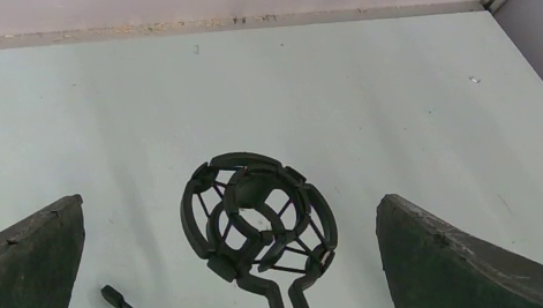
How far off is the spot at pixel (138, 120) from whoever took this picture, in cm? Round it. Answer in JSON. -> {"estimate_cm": 50}
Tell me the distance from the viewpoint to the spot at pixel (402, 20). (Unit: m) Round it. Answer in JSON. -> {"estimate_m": 0.77}
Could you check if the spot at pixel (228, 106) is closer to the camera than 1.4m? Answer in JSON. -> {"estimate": true}
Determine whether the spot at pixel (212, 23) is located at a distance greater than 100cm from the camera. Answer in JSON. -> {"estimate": false}
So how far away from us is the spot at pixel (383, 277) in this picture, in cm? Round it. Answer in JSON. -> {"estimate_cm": 52}
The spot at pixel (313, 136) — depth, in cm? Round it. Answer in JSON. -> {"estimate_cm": 58}
